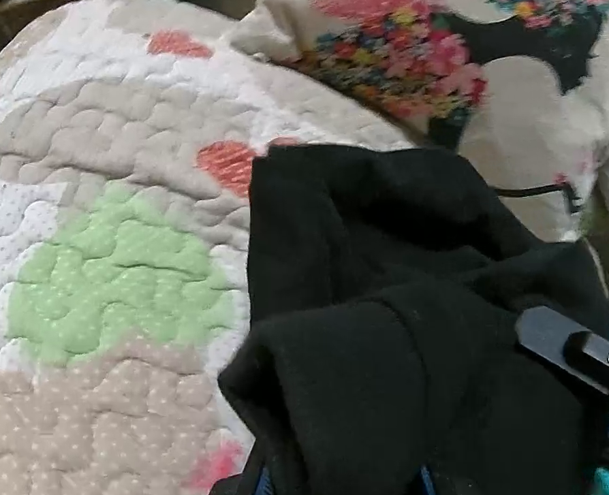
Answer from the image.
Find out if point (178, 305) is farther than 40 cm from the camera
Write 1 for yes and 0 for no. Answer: 0
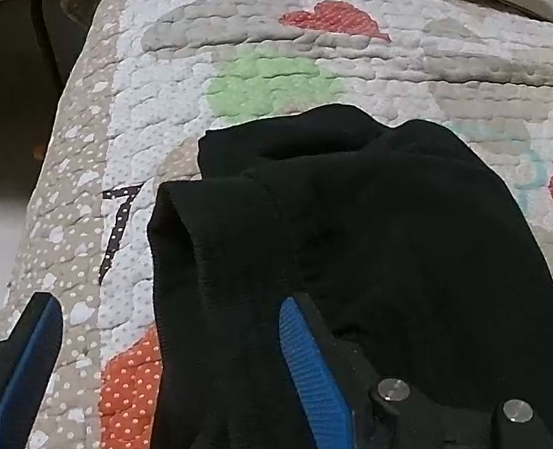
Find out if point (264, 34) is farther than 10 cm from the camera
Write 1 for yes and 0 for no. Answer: 1
